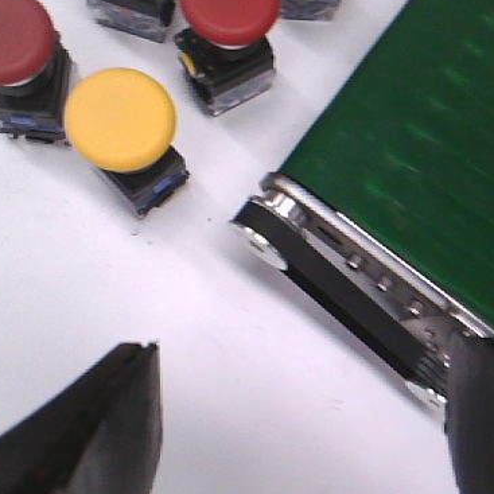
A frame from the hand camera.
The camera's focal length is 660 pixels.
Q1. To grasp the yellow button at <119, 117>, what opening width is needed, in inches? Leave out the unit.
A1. 1.5

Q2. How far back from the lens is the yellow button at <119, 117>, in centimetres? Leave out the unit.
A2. 23.9

